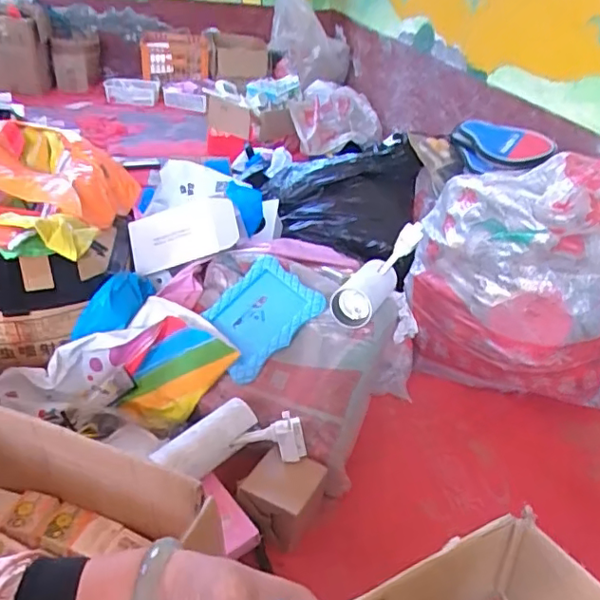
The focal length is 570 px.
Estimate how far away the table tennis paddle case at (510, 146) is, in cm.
139.9
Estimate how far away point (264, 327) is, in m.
1.048
